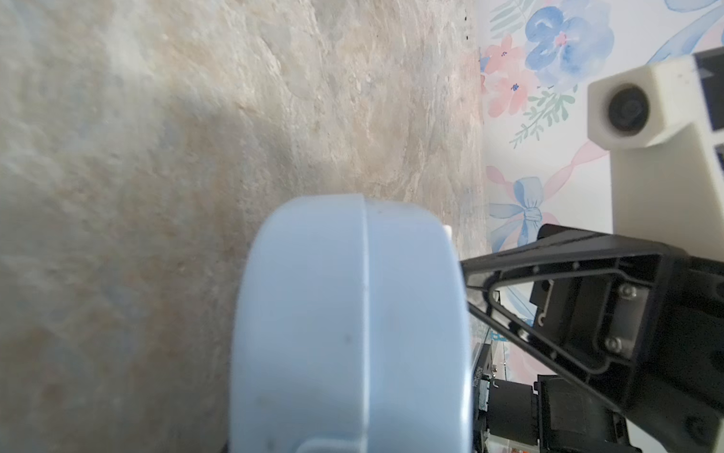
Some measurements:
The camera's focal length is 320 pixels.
Prompt: Say whether point [517, 418] sits closer to the lens than point [147, 180] does.
Response: No.

Prompt: Say whether point [436, 72] sits closer to the lens than point [234, 266] does.
Response: No.

Prompt: Say whether point [219, 123] sits closer to the lens than point [139, 25] does.
Response: No.

Prompt: How much distance separates the camera from point [459, 178]?
Response: About 42.4 cm.

Prompt: Point [219, 123] is how far from point [147, 180]?
Response: About 3.1 cm.

